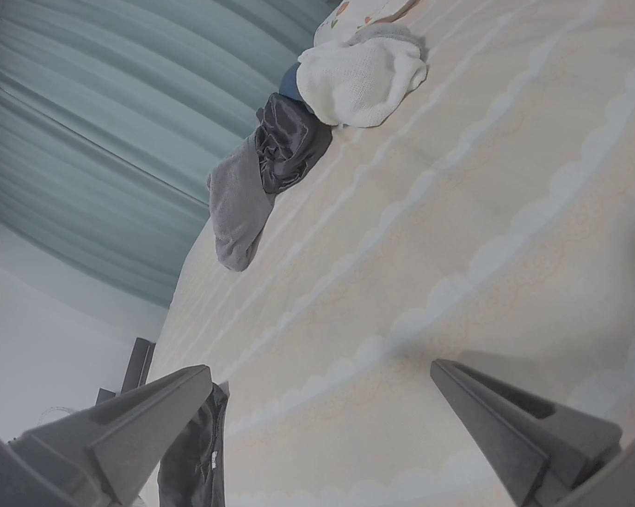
Is the surface at <232, 419> more distant from the camera than 10 cm? Answer yes or no.

yes

Is the surface at <505, 351> more distant from the camera than 6 cm? Answer yes or no.

yes

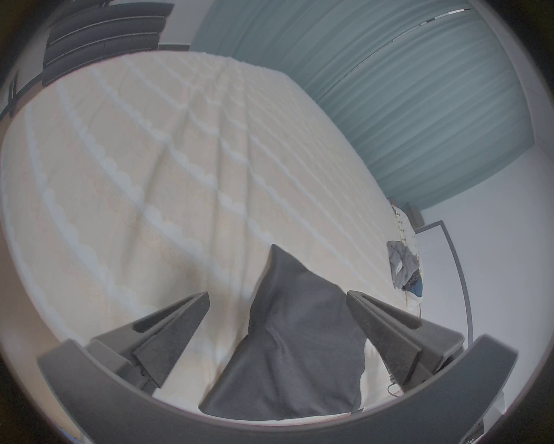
Is the surface at <323, 144> more distant from the camera than 34 cm? Answer yes or no.

yes

Is the surface at <201, 266> more distant from the camera than 30 cm? Answer yes or no.

no

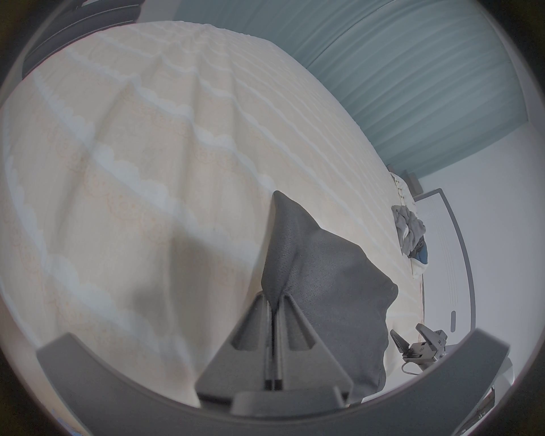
Is the surface at <225, 111> more distant from the camera than 21 cm? Answer yes or no.

no

Is the surface at <337, 206> more distant from the camera than 9 cm? Answer yes or no.

yes

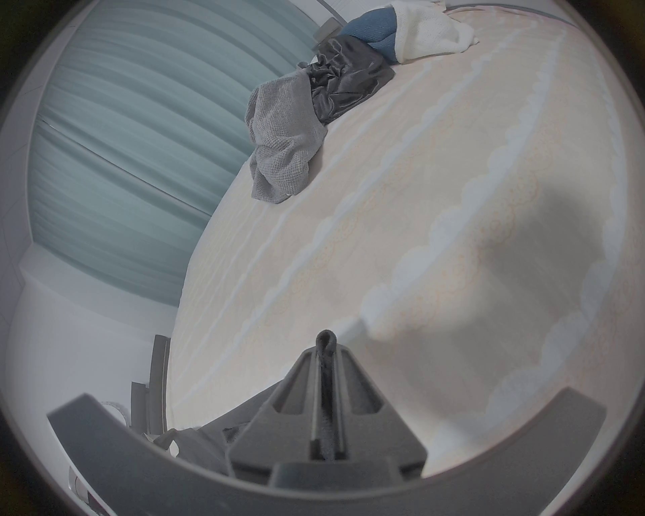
Is the surface at <268, 218> more distant from the camera than 30 cm? Answer yes or no.

no

Is the surface at <409, 246> more distant from the camera than 5.7 cm? Answer yes or no.

yes

